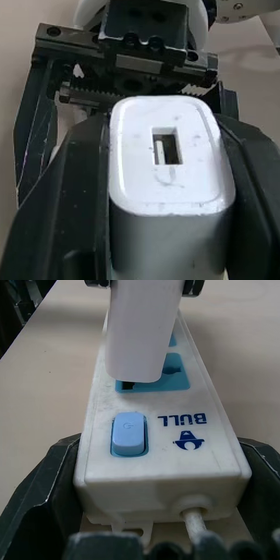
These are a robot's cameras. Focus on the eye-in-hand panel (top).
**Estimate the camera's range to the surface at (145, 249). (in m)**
Roughly 0.077 meters.

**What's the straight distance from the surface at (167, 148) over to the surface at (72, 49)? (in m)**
Roughly 0.101 meters.

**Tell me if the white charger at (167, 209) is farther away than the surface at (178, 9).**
No.

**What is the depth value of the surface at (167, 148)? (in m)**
Roughly 0.088 meters.

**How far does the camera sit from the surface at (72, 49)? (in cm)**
Roughly 17.5 centimeters.

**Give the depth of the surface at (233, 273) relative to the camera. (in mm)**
Roughly 79 millimeters.

